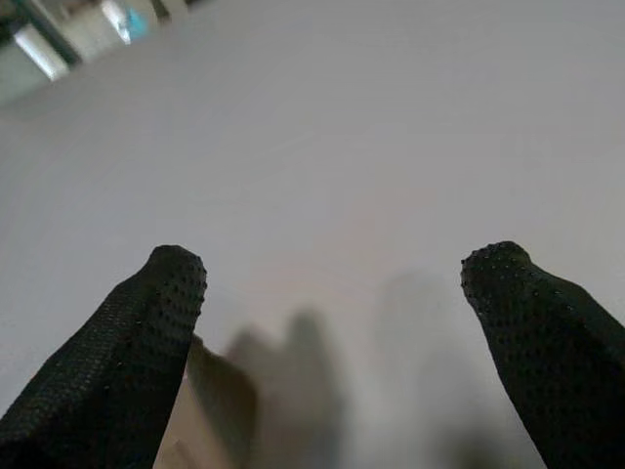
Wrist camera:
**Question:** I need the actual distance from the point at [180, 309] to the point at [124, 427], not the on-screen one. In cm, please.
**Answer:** 2.5

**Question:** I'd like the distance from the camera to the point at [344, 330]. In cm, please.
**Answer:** 15.1

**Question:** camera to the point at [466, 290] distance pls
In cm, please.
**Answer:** 10.0

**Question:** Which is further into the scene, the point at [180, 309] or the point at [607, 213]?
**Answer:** point at [607, 213]

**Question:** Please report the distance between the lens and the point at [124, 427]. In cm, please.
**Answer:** 6.2

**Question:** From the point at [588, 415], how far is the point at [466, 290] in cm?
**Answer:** 4.0

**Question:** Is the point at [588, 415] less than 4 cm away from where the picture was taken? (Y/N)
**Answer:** N.

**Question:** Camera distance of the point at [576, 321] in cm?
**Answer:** 6.5

